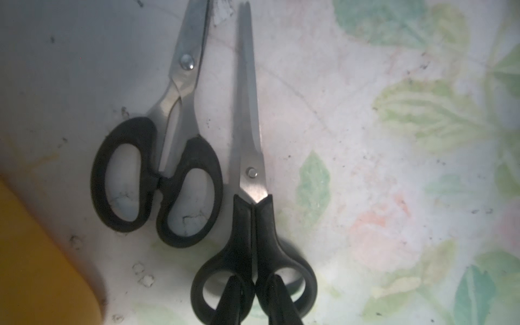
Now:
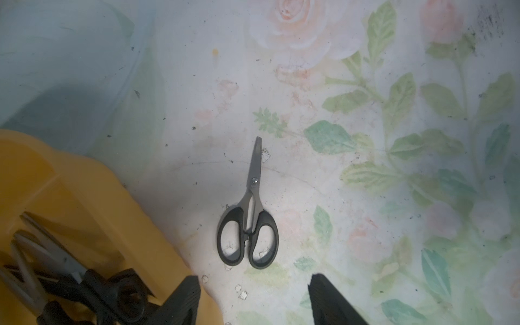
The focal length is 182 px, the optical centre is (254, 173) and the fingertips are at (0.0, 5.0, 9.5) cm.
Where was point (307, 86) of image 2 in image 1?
out of view
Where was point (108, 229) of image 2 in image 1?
out of view
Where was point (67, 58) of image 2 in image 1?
out of view
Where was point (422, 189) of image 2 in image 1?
[517, 164]
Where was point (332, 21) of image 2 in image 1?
out of view
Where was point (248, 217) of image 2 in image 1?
[166, 144]
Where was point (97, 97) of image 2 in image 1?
out of view
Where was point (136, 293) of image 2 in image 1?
out of view
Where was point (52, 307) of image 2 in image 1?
out of view
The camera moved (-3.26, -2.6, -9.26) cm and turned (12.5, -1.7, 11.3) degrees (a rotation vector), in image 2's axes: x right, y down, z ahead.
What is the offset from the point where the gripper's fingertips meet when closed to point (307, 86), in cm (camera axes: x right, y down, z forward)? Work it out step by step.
Match in image 1: out of view, so can't triangulate
Depth ≈ 18.1 cm
Right of the camera ≈ 5.3 cm
Down from the camera ≈ -8.2 cm
From the fingertips = (right, down, depth) − fingertips = (5.3, -8.2, 18.1) − (0.0, 5.0, 9.5) = (5.3, -13.2, 8.6) cm
Would closing now pinch that exact spot? no
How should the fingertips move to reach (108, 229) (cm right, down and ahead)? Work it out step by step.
Match in image 1: out of view, so can't triangulate
Depth ≈ 11.2 cm
Right of the camera ≈ -9.0 cm
Down from the camera ≈ 3.2 cm
From the fingertips = (right, down, depth) − fingertips = (-9.0, 3.2, 11.2) − (0.0, 5.0, 9.5) = (-9.0, -1.8, 1.7) cm
Would closing now pinch that exact spot? no
